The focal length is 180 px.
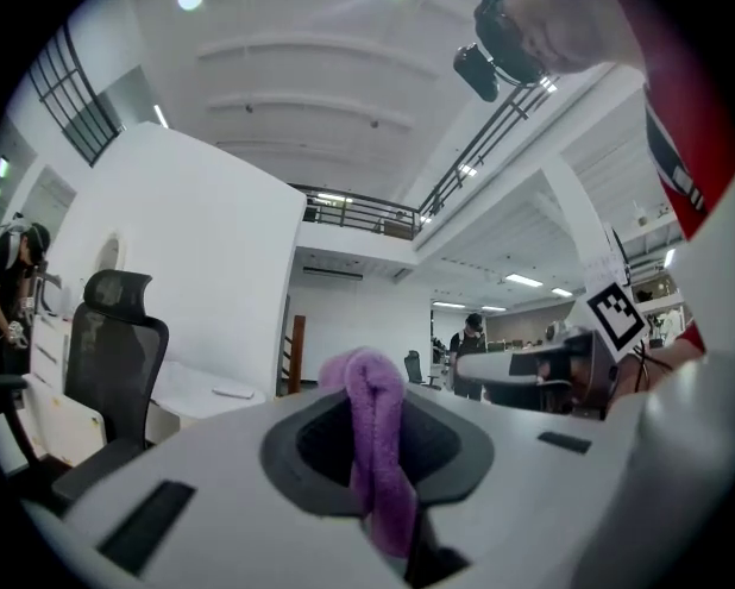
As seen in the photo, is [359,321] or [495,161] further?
[359,321]

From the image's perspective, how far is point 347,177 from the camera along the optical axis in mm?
4716

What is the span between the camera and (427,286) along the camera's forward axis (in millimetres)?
4167

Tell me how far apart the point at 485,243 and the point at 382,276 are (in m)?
2.141

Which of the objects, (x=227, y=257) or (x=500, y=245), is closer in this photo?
(x=227, y=257)

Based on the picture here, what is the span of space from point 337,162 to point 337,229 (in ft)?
10.219

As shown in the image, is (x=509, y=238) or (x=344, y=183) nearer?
(x=509, y=238)

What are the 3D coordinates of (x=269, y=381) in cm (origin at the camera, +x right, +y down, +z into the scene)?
(-52.2, 45.9, 82.8)

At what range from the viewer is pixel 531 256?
96.56 inches

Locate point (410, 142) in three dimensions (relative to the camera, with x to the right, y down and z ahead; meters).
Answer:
(1.003, -3.584, 3.438)

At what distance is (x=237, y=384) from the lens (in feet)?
2.070

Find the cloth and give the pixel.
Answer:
(377,444)

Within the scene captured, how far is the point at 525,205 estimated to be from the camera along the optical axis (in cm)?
151.4

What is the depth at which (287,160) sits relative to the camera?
410.1 cm

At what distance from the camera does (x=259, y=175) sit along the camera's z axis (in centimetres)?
107.4

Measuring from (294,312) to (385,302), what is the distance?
1873mm

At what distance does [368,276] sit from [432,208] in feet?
6.048

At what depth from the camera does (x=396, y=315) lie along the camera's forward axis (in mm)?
3799
